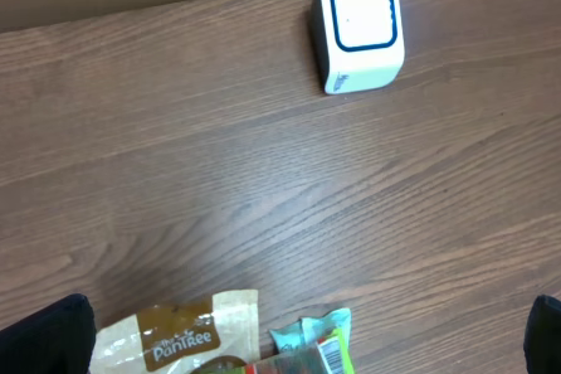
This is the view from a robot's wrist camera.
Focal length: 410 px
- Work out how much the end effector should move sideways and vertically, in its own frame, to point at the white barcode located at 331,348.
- The in-plane displacement from the gripper axis to the white barcode located at 331,348 amounts to 25 mm to the right and 241 mm down.
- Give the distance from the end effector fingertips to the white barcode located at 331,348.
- Approximately 313 mm.
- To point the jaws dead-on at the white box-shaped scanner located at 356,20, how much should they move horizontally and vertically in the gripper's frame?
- Roughly 56 mm to the right and 26 mm up.
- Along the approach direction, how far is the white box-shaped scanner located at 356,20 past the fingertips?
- 397 mm forward.
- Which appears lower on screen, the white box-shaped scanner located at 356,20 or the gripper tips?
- In the image, the gripper tips appear lower than the white box-shaped scanner located at 356,20.
